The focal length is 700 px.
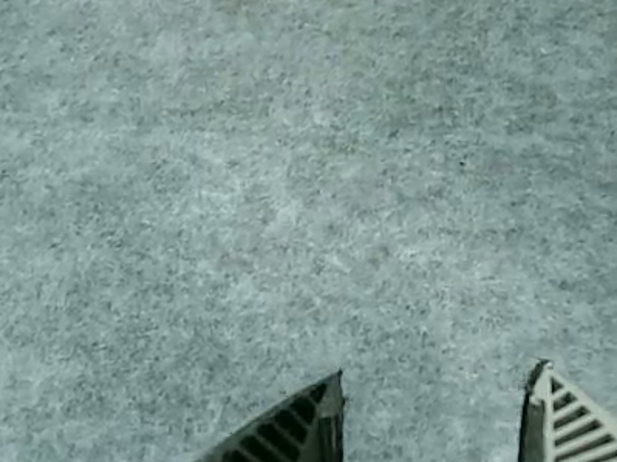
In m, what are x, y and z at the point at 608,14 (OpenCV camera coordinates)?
(0.086, -0.062, 0.198)

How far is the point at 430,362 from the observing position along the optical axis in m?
0.168

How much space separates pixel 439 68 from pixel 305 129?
43mm

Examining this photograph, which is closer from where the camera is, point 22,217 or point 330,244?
point 330,244

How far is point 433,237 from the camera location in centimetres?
18.3

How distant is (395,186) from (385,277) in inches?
1.08

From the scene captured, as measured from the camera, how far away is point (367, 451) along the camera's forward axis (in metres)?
0.161

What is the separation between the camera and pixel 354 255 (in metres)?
0.187

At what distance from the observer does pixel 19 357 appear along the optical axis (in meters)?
0.203

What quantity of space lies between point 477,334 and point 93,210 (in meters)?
0.121

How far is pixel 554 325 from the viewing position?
0.535 ft

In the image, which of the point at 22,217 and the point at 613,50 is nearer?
the point at 613,50

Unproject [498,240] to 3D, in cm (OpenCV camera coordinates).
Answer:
(4.9, 0.2, 17.7)

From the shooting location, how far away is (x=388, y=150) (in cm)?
19.9

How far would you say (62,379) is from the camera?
195 millimetres

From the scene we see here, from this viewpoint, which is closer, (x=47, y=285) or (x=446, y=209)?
(x=446, y=209)

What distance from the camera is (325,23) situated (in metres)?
0.227

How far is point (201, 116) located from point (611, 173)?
0.122 metres

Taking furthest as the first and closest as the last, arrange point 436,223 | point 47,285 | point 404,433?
point 47,285
point 436,223
point 404,433

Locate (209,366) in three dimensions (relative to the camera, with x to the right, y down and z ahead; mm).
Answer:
(-26, 36, 184)

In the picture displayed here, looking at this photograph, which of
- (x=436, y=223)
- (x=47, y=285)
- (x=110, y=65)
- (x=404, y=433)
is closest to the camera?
(x=404, y=433)

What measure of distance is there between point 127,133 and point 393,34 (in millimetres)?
88

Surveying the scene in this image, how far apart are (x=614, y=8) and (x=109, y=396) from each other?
177 mm
